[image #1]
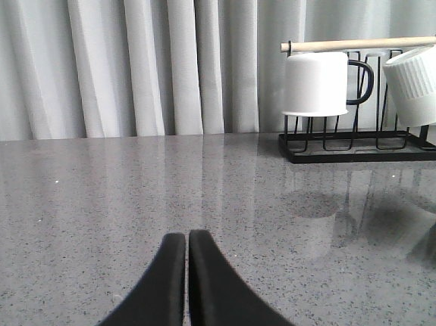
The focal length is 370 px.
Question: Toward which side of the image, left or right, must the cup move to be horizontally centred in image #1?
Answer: left

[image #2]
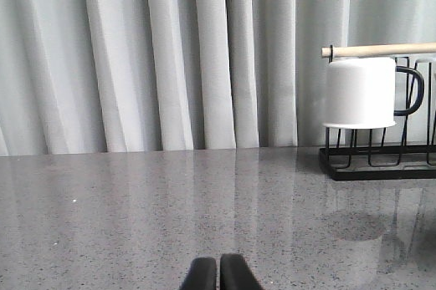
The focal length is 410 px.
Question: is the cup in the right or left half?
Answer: right

